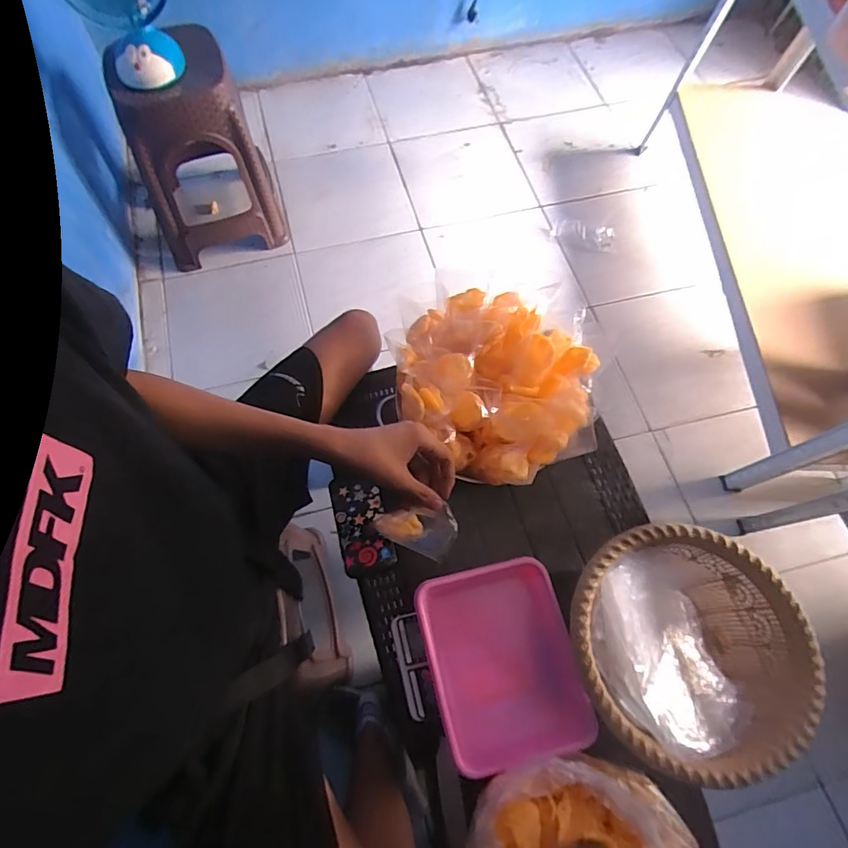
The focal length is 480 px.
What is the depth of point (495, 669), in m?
0.60
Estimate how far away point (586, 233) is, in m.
1.49
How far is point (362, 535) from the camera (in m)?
0.72
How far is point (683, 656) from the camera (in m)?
0.54
